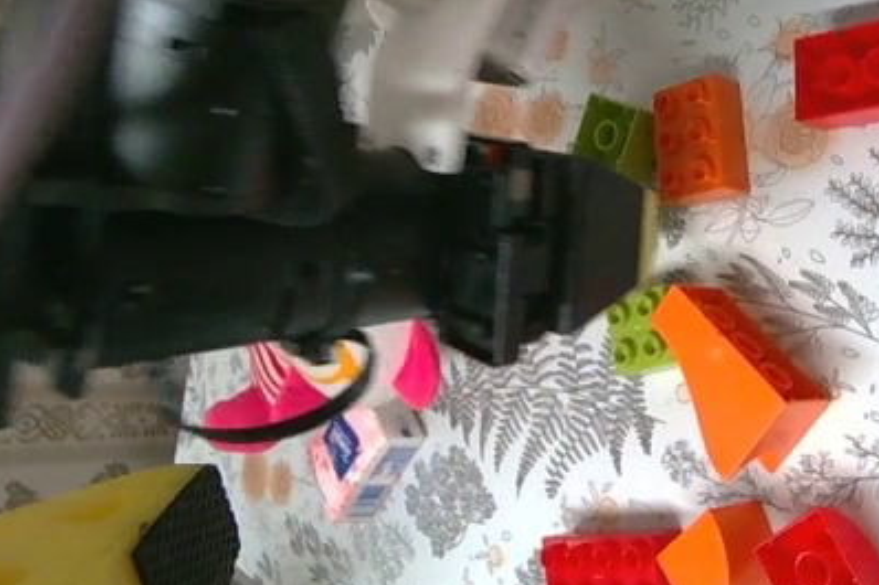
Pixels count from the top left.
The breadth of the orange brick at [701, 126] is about 1.4 inches.
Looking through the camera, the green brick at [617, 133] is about 14.7 inches away.
